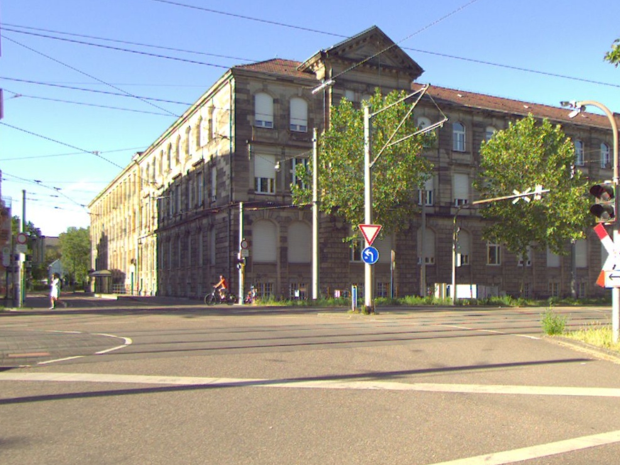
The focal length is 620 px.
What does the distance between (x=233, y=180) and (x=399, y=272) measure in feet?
46.7

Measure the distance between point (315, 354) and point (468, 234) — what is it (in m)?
43.0

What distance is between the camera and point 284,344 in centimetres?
1139

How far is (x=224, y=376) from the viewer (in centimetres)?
817

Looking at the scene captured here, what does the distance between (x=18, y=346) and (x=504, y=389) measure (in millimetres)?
8191

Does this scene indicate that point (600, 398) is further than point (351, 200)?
No

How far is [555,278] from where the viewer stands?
182ft

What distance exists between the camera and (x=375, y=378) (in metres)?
8.17

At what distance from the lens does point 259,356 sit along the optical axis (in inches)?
389

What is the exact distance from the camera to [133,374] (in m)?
8.17

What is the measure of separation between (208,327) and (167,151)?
157 ft

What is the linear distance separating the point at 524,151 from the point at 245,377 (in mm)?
36748

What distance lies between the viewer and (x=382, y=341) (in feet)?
39.9

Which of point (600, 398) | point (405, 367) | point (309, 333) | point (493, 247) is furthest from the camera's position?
point (493, 247)

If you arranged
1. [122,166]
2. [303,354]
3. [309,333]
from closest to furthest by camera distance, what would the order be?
1. [303,354]
2. [309,333]
3. [122,166]

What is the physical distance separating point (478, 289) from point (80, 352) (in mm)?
35766

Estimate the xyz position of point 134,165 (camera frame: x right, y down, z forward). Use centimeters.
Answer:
(-2061, -749, 7356)

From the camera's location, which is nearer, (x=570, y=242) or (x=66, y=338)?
(x=66, y=338)

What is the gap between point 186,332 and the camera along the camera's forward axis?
531 inches

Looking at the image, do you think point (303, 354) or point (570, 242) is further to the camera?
point (570, 242)

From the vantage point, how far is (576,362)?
973 centimetres

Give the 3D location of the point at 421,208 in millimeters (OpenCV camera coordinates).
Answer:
(7326, -1498, 40684)

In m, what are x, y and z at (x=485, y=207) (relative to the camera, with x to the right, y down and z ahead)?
(12.70, -1.69, 44.76)
